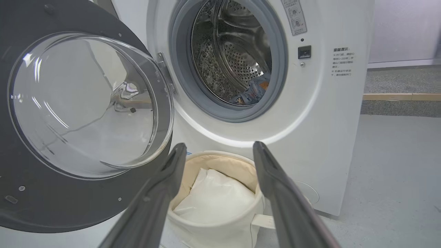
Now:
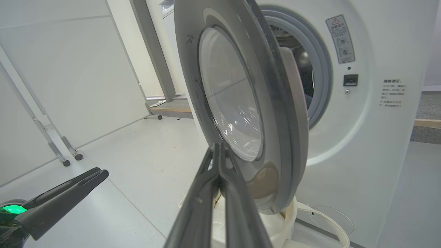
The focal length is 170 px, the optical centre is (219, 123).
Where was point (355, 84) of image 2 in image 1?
[309, 56]
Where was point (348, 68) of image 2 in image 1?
[302, 40]
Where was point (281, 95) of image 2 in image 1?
moved
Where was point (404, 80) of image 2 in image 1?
[351, 48]
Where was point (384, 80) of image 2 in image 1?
[334, 49]
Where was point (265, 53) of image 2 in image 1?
moved
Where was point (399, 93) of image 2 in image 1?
[348, 61]
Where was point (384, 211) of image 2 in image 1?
[343, 179]
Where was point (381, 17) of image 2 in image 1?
out of view
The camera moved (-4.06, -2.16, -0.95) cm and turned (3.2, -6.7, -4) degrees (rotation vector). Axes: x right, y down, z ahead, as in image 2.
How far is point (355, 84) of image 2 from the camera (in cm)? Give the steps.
In image 1: (309, 56)
Lens distortion: too large to triangulate
Estimated depth ≈ 29.8 cm
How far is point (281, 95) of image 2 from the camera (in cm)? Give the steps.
In image 1: it moved, so can't triangulate
Estimated depth ≈ 14.1 cm
